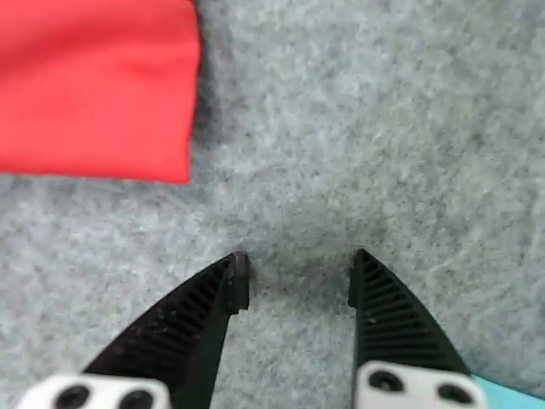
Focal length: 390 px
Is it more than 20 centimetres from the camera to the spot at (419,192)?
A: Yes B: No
B
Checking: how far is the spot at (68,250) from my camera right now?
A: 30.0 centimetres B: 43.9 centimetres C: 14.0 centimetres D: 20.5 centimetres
C
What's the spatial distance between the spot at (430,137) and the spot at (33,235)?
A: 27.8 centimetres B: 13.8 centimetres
B
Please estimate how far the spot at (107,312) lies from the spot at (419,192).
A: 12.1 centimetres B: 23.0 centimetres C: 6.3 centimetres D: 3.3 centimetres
A
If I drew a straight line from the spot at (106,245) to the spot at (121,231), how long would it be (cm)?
0.8 centimetres
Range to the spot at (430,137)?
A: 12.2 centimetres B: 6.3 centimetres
A
